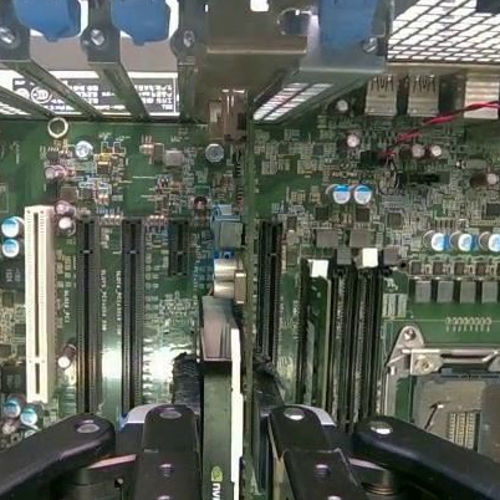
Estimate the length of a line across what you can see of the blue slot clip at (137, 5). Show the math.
True span ≈ 1.1 cm
Opposite edges: (111, 6), (166, 4)
Span in the image = sqrt((166 - 111)^2 + (6 - 4)^2) = 55 px
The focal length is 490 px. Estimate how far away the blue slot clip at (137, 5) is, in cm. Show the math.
Distance = focal length * true span / span in the image = 490 * 1.1 / 55 = 9.8 cm
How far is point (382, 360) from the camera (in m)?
0.227
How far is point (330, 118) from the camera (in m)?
0.218
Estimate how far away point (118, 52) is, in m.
0.111
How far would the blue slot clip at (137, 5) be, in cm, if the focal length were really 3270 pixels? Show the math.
Distance = focal length * true span / span in the image = 3270 * 1.1 / 55 = 65.4 cm
